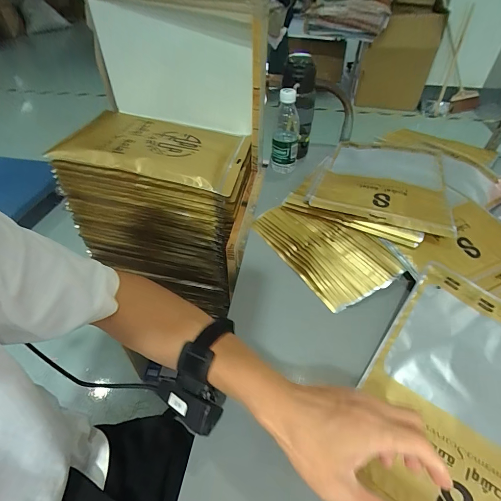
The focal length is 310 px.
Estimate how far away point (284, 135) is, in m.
0.665
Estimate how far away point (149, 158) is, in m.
0.636
